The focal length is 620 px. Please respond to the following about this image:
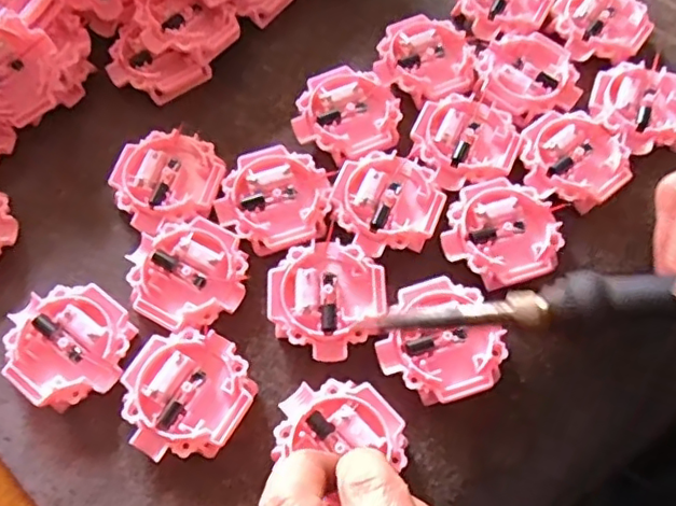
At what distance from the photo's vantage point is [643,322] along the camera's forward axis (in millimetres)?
183

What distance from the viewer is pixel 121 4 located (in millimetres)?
335

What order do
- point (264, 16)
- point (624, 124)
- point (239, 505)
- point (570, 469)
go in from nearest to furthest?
point (239, 505)
point (570, 469)
point (624, 124)
point (264, 16)

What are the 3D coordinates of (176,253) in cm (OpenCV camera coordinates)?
(-7.5, 0.0, 28.5)

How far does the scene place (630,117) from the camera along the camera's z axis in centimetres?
31.7

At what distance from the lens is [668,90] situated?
1.089 feet

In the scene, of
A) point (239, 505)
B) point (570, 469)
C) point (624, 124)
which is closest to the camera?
point (239, 505)

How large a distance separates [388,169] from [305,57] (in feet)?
0.313

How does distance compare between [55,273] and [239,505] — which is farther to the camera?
[55,273]

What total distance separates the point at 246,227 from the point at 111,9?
0.152 meters

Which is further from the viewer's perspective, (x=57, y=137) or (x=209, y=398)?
(x=57, y=137)

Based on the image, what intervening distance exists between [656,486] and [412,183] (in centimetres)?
22.9

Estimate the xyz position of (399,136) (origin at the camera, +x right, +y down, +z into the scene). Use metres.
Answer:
(0.032, -0.060, 0.319)

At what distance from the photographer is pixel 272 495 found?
0.204 metres

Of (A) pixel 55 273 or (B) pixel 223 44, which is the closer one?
(A) pixel 55 273

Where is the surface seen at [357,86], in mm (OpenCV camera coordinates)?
(10, -87, 324)

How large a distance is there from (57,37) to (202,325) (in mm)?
183

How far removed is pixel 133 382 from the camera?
26.2cm

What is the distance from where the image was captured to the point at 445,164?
0.307m

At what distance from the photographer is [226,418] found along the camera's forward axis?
0.256m

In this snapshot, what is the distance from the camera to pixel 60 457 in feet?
0.861

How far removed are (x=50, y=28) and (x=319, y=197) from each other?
0.573 feet

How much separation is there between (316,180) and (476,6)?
0.468 ft
